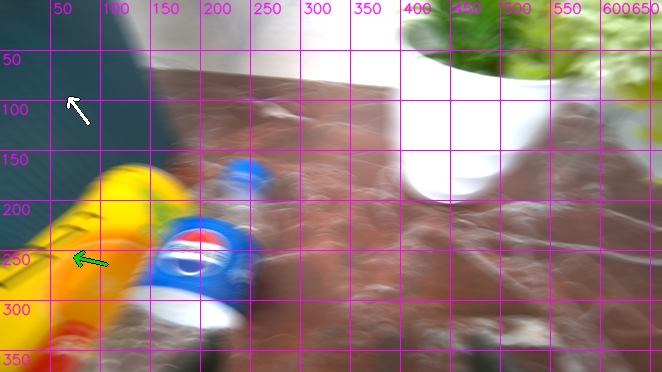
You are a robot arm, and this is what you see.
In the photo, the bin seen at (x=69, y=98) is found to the left of the gripper.
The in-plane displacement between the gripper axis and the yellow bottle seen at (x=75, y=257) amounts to 14.4 centimeters to the left and 0.3 centimeters up.
